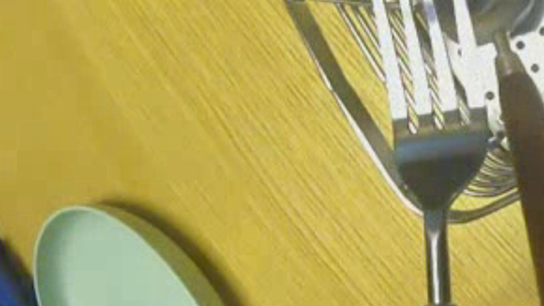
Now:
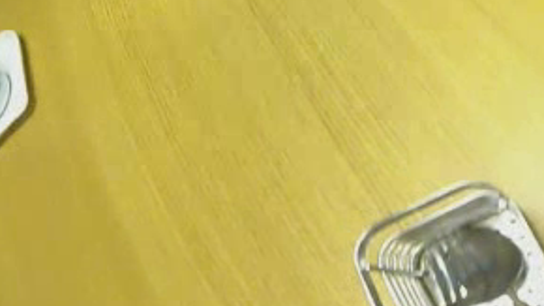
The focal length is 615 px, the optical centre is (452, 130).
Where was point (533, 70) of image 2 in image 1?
out of view
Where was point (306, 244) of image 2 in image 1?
[269, 4]
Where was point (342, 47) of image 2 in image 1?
out of view
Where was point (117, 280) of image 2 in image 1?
[78, 104]
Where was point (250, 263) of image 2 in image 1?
[209, 44]
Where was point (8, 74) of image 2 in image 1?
out of view
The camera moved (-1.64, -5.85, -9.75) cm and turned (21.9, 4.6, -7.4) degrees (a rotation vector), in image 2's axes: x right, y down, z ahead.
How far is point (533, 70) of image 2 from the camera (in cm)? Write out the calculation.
Match in image 1: out of view, so can't triangulate
Depth by eye ~ 39.3 cm
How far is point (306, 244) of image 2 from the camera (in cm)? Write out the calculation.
Match in image 1: (269, 4)
Lens distortion: too large to triangulate
Depth by eye ~ 39.1 cm
